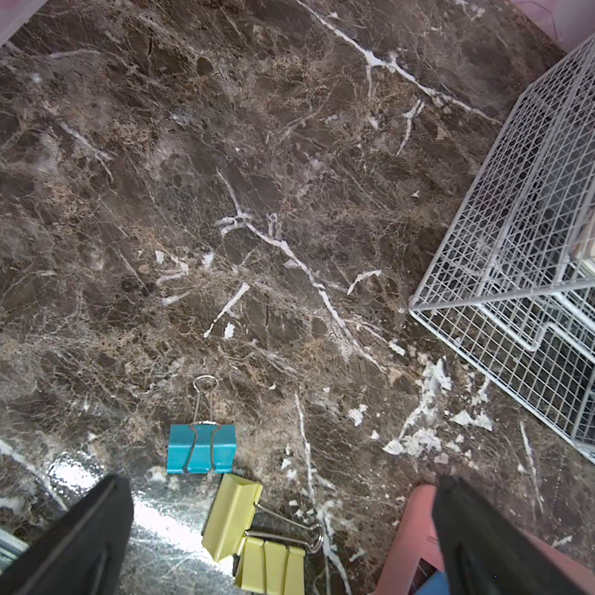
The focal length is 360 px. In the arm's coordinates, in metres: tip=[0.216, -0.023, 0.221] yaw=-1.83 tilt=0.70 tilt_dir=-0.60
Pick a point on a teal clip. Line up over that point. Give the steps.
Teal clip: pixel (201, 449)
Where the gripper would land: (215, 405)
Offset right in the picture ≈ -0.011 m
Offset up in the picture ≈ -0.027 m
Picture right, in the arm's axes = (cos(yaw), sin(yaw)) = (cos(-1.83), sin(-1.83)) = (-0.256, -0.967)
Picture up, in the arm's axes = (-sin(yaw), cos(yaw)) = (0.967, -0.256)
Move = offset right × picture right + offset up × picture up = -0.011 × (-0.256, -0.967) + (-0.027) × (0.967, -0.256) = (-0.023, 0.018) m
New position = tip + move = (0.216, -0.023) + (-0.023, 0.018) = (0.193, -0.005) m
Distance to move = √((-0.023)² + 0.018²) = 0.029 m
Lined up before moving (within 0.02 m)? 0.029 ≥ 0.02, so no
